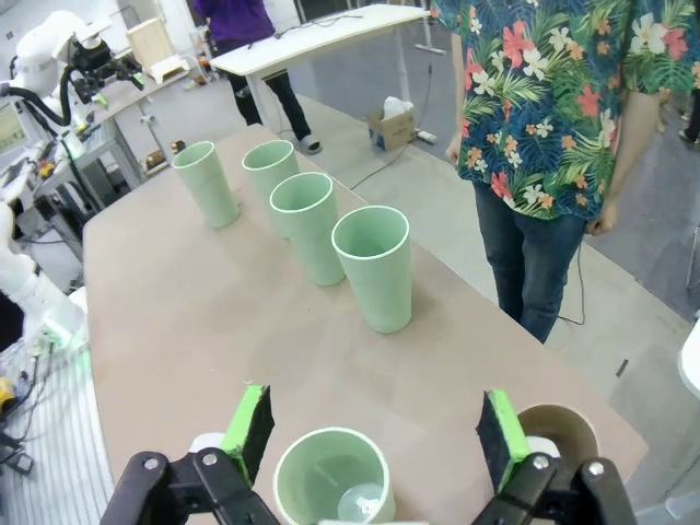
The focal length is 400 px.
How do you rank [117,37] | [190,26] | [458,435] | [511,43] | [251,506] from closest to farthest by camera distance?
1. [251,506]
2. [458,435]
3. [511,43]
4. [117,37]
5. [190,26]

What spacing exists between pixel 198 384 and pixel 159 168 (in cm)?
295.4

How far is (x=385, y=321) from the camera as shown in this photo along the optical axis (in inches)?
19.64

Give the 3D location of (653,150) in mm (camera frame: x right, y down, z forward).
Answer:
(2111, -869, 2048)

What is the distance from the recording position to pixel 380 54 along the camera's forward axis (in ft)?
13.404

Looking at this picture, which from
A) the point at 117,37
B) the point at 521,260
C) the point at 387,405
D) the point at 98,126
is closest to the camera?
the point at 387,405

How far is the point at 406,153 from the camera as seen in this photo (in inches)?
97.23

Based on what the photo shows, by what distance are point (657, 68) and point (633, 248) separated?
1511mm

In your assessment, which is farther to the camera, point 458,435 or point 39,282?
point 39,282

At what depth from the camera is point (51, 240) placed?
2086 millimetres

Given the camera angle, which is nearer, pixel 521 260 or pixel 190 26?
pixel 521 260

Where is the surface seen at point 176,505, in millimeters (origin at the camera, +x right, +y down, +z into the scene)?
(-46, 61, 83)

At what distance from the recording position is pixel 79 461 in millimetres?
614

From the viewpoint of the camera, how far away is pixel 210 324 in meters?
0.601

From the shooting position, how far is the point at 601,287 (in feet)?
4.903

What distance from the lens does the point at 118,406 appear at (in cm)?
52.5

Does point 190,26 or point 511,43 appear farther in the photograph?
point 190,26

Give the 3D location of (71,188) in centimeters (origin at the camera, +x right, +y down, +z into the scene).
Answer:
(-188.8, -58.3, 212.6)

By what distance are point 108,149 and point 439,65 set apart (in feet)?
10.340

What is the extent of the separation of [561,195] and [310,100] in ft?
10.782

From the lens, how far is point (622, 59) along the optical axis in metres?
0.464

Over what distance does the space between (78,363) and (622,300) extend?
1.973 metres

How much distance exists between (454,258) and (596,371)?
0.833 meters
